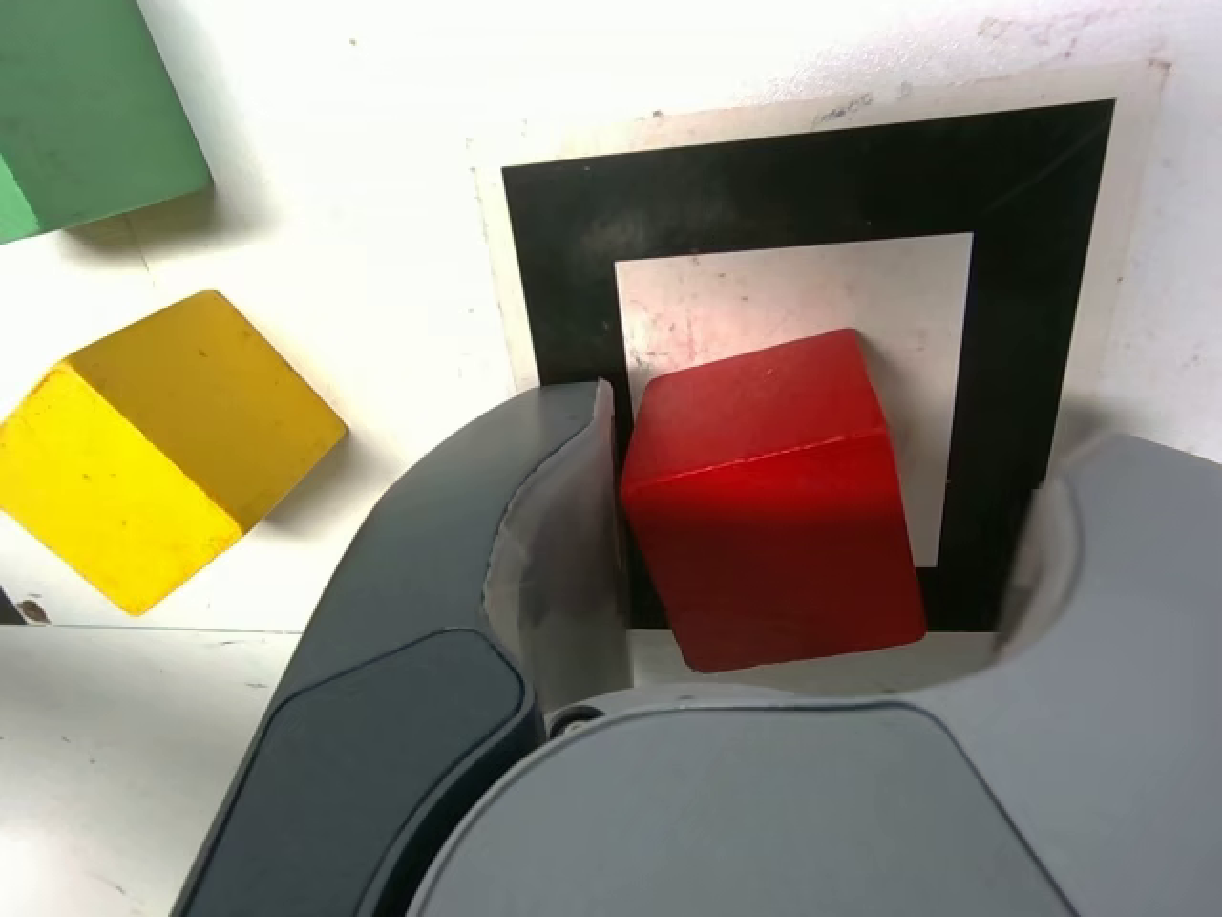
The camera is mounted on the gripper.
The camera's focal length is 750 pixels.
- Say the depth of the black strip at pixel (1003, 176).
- 0.12m
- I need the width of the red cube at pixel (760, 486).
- 0.04m
